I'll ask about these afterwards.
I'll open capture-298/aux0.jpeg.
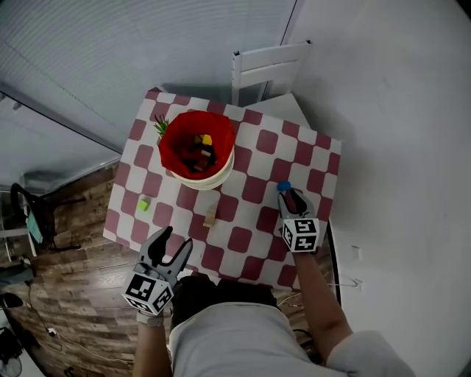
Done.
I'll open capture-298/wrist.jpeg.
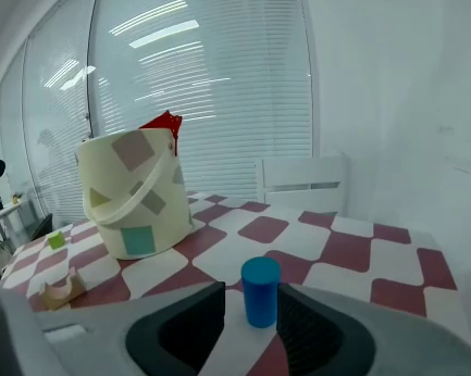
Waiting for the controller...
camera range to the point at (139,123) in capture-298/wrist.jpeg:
71 cm
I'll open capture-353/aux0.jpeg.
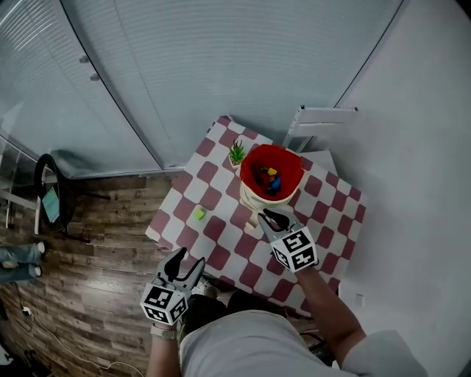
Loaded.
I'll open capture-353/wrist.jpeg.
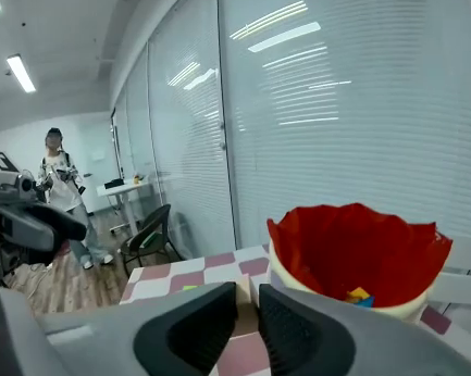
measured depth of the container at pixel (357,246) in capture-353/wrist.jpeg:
19 cm
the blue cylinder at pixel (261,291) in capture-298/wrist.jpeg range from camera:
11 cm
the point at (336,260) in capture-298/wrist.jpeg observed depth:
18 cm
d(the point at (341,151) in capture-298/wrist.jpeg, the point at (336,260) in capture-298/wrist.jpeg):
55 cm
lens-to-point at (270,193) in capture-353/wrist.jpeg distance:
74 cm
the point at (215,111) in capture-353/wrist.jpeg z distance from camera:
86 cm
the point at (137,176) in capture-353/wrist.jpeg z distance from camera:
202 cm
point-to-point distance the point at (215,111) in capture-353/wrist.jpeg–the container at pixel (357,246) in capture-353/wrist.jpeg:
89 cm
